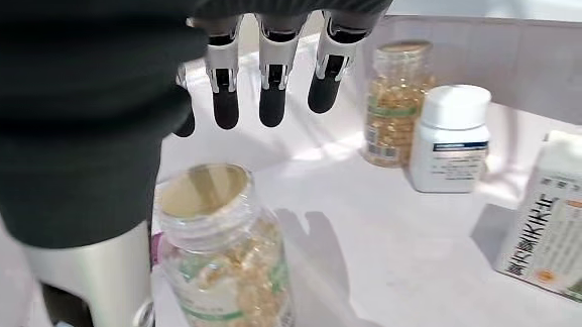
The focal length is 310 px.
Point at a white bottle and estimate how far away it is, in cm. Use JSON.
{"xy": [452, 139], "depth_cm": 20.7}
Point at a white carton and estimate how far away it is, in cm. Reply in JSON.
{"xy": [546, 224], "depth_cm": 14.2}
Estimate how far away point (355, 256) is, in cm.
20.0
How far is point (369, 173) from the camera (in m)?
0.263
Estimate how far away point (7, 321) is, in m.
0.199
